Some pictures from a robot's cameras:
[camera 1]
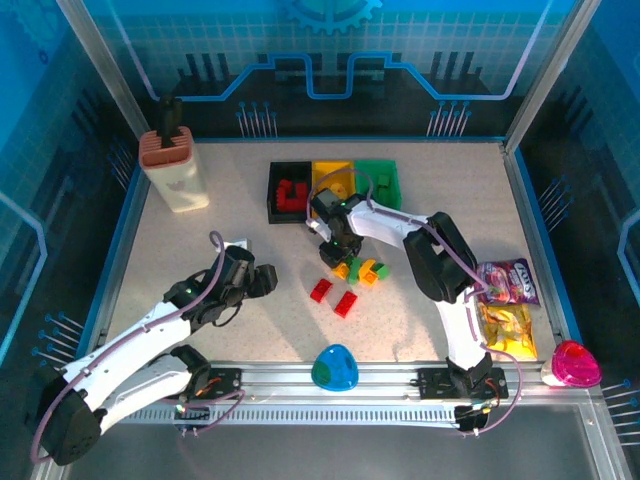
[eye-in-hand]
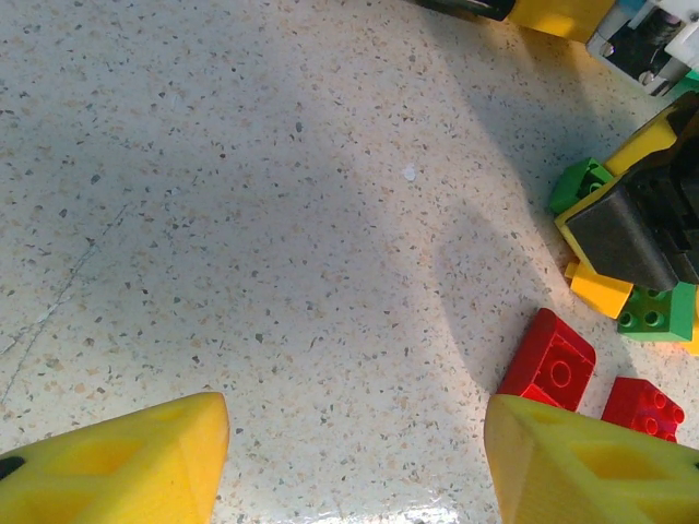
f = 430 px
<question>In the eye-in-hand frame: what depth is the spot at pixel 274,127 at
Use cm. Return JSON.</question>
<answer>{"answer_cm": 21}</answer>
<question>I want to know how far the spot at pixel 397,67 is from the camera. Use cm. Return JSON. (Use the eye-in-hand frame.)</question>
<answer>{"answer_cm": 24}</answer>
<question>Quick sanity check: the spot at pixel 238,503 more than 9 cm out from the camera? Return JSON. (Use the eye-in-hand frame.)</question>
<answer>{"answer": true}</answer>
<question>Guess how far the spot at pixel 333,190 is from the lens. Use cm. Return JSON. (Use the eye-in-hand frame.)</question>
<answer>{"answer_cm": 21}</answer>
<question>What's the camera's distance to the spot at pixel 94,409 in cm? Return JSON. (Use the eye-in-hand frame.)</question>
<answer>{"answer_cm": 16}</answer>
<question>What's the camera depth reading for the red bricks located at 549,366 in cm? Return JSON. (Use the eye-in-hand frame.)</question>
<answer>{"answer_cm": 21}</answer>
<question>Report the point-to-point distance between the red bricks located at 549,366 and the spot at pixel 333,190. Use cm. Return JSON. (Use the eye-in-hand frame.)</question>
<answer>{"answer_cm": 14}</answer>
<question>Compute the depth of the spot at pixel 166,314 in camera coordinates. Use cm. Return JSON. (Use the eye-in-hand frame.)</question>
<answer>{"answer_cm": 18}</answer>
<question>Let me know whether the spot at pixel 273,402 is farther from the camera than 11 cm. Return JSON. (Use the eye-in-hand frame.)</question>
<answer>{"answer": true}</answer>
